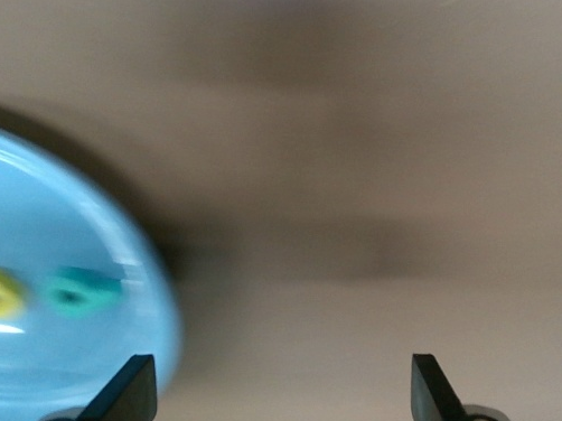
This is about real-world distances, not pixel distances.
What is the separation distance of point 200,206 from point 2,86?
9.1 cm

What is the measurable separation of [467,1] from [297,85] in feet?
0.235

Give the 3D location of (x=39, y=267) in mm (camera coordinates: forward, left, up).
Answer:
(217, 116, -27)

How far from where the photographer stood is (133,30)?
0.166 meters

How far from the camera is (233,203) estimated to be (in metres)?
0.202

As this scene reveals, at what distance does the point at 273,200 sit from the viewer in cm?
20.1

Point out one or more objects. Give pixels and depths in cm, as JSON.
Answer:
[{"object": "blue plate", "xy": [17, 206], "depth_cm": 20.0}]

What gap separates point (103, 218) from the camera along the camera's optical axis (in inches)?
7.80

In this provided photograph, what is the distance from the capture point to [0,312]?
8.97 inches

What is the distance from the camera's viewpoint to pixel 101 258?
21.1 centimetres

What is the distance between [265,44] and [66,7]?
74 millimetres

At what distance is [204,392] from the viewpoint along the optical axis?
0.271 m

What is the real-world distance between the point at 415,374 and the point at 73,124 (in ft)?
0.538

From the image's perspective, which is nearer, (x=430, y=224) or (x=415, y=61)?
(x=415, y=61)

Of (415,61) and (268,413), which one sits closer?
(415,61)

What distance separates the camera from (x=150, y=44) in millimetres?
168

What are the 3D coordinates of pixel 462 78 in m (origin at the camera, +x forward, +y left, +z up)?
(0.170, -0.074, 0.054)

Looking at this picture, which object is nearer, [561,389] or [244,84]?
[244,84]
